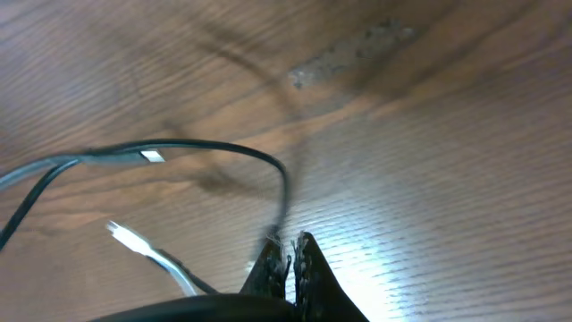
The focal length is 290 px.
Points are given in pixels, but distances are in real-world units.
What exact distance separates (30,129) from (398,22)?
1.149 feet

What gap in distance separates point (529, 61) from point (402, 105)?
7.0 centimetres

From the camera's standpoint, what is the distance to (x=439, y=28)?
0.17m

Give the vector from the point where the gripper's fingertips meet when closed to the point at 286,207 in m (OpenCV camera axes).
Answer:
(0.003, 0.001, 0.120)

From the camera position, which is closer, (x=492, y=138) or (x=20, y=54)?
(x=492, y=138)

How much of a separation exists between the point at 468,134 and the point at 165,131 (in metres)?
0.22

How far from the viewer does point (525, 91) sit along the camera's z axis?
16.3cm

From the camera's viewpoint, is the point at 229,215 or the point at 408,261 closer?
the point at 408,261

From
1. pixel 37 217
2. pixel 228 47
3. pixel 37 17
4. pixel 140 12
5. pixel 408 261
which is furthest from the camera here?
pixel 37 217

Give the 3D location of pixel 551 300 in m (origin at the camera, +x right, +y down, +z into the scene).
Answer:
(0.158, 0.083, 0.169)

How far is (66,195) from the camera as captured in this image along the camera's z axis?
0.934 feet

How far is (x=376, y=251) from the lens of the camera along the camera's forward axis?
0.649 ft

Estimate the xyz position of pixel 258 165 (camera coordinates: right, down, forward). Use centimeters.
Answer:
(-1.8, 0.5, 21.8)

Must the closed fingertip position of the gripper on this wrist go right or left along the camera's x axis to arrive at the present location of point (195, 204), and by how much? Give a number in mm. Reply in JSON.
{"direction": "left", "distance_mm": 72}

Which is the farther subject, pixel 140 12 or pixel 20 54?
pixel 20 54

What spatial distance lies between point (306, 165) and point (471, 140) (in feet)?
0.34

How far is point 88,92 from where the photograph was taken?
0.26 meters

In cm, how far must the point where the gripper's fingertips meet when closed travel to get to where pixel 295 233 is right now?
12.2

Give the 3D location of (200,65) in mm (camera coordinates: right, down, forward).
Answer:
(-64, -73, 224)

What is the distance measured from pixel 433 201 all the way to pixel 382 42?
0.11 meters

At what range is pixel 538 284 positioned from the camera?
171 millimetres

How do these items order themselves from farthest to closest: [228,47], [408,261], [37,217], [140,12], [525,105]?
1. [37,217]
2. [140,12]
3. [228,47]
4. [408,261]
5. [525,105]

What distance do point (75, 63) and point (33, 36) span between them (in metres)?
0.06

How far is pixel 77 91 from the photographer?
266mm

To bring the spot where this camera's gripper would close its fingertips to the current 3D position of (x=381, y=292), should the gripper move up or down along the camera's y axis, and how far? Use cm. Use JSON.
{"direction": "down", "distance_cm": 5.8}

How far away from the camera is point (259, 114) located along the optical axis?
0.701 ft

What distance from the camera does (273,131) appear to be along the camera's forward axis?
8.33 inches
